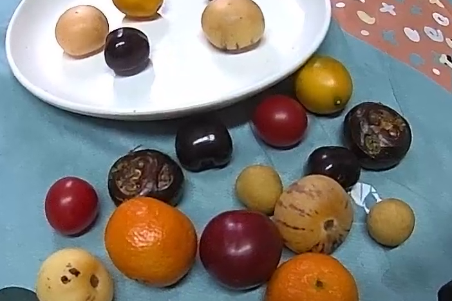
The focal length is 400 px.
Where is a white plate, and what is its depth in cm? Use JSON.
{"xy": [188, 75], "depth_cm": 26.3}
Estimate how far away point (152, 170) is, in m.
0.215
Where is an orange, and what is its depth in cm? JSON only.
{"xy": [310, 284], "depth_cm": 16.5}
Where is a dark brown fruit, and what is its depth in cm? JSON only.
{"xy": [152, 173], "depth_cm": 21.4}
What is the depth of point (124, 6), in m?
0.281
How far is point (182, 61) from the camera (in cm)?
27.0
